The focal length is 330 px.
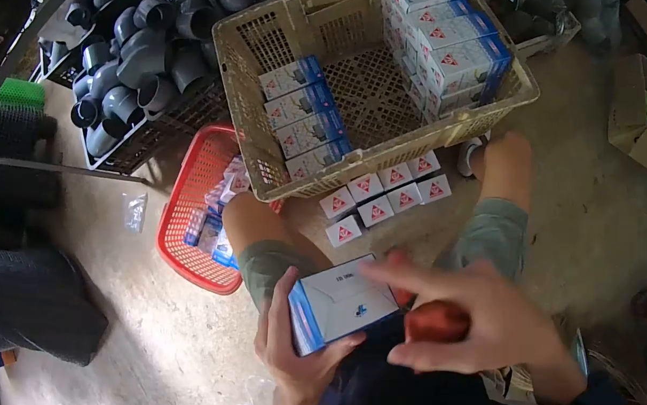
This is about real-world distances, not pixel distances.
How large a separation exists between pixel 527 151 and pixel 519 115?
0.67 metres

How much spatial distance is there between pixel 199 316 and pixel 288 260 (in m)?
0.69

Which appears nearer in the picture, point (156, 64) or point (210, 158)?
point (156, 64)

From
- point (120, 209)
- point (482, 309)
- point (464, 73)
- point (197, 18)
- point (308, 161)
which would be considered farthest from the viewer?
point (120, 209)

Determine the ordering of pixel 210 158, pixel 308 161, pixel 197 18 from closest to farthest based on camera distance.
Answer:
pixel 308 161, pixel 197 18, pixel 210 158

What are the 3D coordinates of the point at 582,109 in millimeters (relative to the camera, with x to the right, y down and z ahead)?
(983, -370, 916)

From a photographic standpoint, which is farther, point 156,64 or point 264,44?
point 156,64

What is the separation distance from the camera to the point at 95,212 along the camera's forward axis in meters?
1.21

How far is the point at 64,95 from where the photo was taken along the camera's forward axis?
4.049 feet

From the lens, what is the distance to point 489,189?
1.687ft

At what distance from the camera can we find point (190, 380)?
42.66 inches

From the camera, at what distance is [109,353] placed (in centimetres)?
117.0

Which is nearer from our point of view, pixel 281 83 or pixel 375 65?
pixel 281 83

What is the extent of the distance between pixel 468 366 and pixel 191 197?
0.96 metres

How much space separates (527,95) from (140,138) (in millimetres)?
1020

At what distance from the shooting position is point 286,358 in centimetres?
26.2

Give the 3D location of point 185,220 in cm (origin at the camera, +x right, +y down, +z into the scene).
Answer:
(-43.8, 5.1, 97.5)

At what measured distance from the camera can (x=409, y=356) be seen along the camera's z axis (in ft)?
0.67

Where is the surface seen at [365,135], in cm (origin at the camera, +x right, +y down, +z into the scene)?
(9.3, -14.7, 71.1)

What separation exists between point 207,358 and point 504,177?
113.0 cm

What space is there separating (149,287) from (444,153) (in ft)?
3.91

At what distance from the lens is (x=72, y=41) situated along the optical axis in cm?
46.1

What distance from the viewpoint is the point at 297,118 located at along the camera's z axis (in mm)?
638
